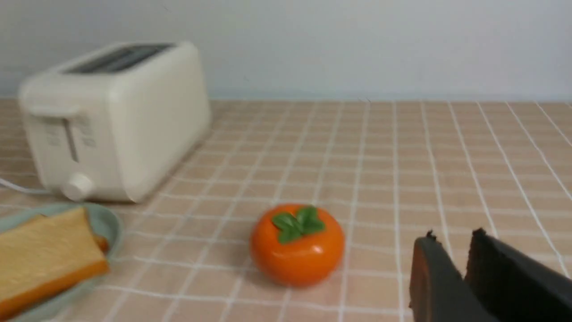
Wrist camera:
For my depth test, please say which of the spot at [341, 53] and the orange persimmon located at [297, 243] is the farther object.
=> The spot at [341, 53] is the farther one.
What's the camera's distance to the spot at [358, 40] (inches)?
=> Looks like 28.0 in.
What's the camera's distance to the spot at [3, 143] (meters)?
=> Approximately 0.700 m.
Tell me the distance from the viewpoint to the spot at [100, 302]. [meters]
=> Roughly 0.363 m.
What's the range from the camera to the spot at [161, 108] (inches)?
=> Roughly 19.7 in from the viewpoint.
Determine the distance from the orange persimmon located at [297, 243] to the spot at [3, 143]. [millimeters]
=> approx 631 mm
